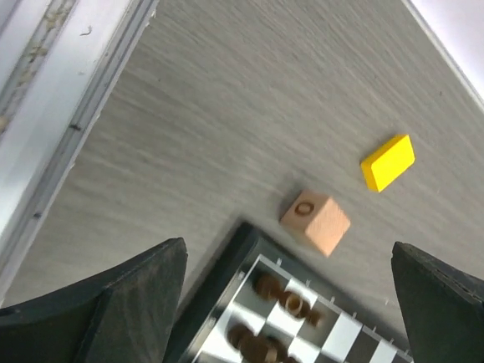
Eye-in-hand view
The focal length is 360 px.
Operator: The light brown wooden cube at pixel x=314, y=219 width?
1. 6.5 centimetres
2. 10.5 centimetres
3. 2.5 centimetres
4. 4.0 centimetres
Robot: 4.
Operator: Work out how far the light brown wooden cube at pixel x=314, y=219 is from the camera's viewpoint.
1. 23.3 centimetres
2. 15.8 centimetres
Robot: 1.
Operator: the depth at the board at pixel x=351, y=351?
1. 29.6 centimetres
2. 8.2 centimetres
3. 15.5 centimetres
Robot: 1.
Operator: From the camera, how far is the yellow plastic block at pixel x=390, y=161?
1. 67.6 centimetres
2. 102.3 centimetres
3. 29.5 centimetres
4. 44.6 centimetres
Robot: 3.
